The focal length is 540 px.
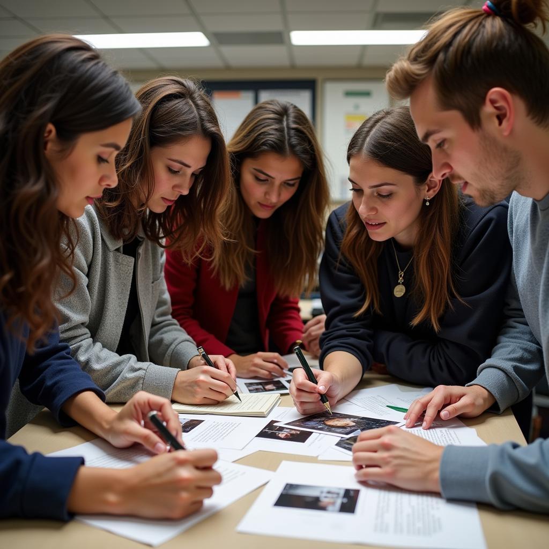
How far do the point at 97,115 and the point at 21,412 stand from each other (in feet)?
2.51

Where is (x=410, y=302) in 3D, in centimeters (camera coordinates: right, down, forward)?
(38, 8, 149)

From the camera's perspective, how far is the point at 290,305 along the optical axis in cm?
204

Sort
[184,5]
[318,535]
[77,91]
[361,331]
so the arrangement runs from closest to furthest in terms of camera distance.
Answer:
1. [318,535]
2. [77,91]
3. [361,331]
4. [184,5]

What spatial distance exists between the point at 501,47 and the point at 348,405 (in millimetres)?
804

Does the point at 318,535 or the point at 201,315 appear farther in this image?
the point at 201,315

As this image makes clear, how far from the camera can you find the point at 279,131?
1.75 metres

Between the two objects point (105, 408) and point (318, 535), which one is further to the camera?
point (105, 408)

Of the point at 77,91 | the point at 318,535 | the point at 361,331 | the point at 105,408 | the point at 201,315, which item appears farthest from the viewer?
the point at 201,315

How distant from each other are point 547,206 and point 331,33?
3.81 meters

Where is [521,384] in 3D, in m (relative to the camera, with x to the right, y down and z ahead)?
(0.56, 0.25, 1.21)

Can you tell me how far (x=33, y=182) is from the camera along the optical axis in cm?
83

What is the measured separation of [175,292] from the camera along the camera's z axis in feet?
5.97

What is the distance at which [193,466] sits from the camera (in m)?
0.80

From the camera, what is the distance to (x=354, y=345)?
57.7 inches

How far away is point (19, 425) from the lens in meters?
1.29

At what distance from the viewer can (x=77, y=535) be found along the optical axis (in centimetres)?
74

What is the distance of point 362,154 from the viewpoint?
4.70 ft

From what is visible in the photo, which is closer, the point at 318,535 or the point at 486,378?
the point at 318,535

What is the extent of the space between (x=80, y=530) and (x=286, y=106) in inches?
56.9

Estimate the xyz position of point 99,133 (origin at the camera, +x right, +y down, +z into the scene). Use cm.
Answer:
(-30, -24, 93)

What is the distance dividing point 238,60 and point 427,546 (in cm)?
498

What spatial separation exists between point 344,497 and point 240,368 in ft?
2.40
